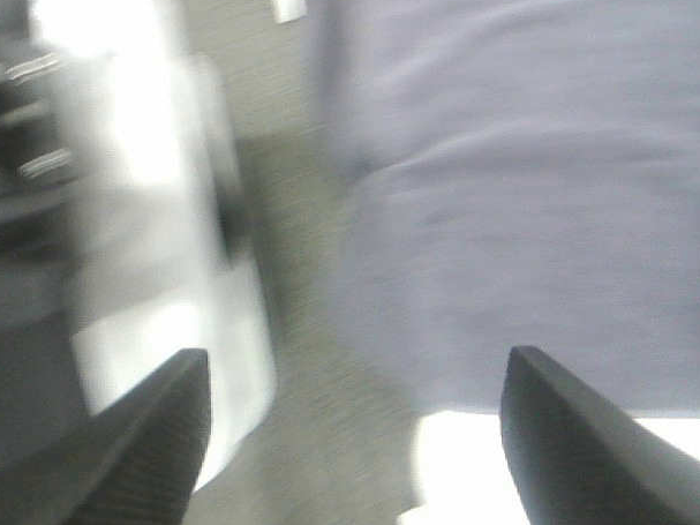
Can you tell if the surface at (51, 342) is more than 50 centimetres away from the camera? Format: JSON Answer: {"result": false}
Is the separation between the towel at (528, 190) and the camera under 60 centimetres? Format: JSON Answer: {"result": true}
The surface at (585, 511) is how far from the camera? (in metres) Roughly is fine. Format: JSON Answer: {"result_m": 0.09}
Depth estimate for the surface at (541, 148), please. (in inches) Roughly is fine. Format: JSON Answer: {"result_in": 13}
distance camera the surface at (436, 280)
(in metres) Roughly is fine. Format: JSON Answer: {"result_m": 0.33}
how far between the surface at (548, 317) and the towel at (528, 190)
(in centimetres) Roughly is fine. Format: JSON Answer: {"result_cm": 7}
